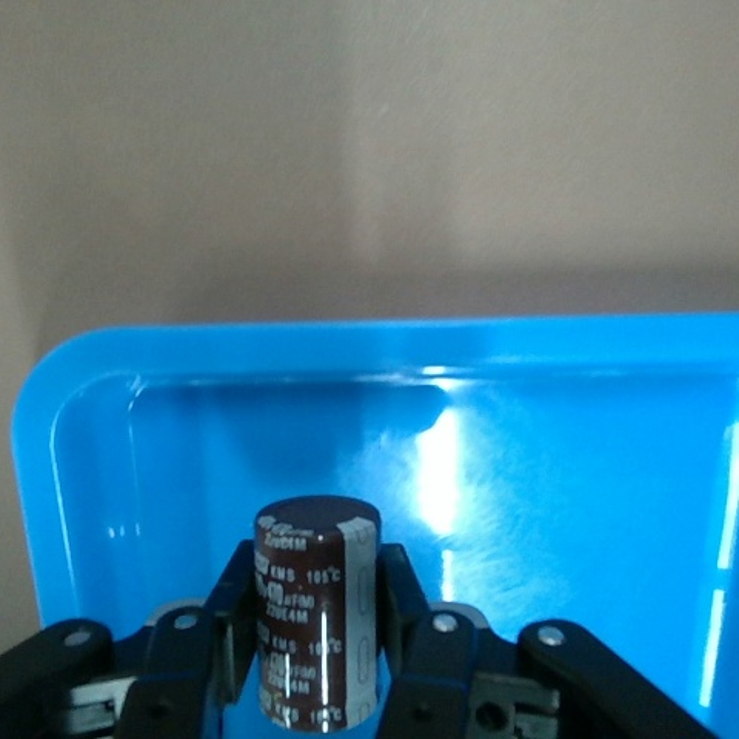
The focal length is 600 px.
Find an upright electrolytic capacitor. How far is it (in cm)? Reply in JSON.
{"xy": [308, 578], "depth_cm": 12.7}
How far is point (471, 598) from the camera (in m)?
0.218
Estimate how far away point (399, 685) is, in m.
0.093
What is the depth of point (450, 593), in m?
0.218
